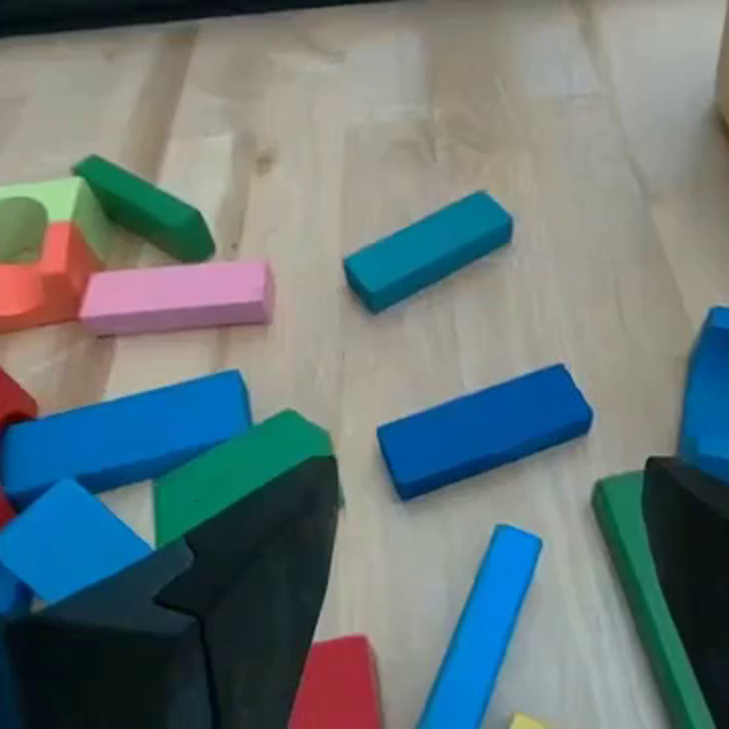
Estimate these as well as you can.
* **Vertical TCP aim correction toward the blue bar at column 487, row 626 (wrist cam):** Down.
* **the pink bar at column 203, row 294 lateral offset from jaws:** Left: 103mm.
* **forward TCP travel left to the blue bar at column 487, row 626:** 46mm.
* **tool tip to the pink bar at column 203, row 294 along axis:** 162mm.
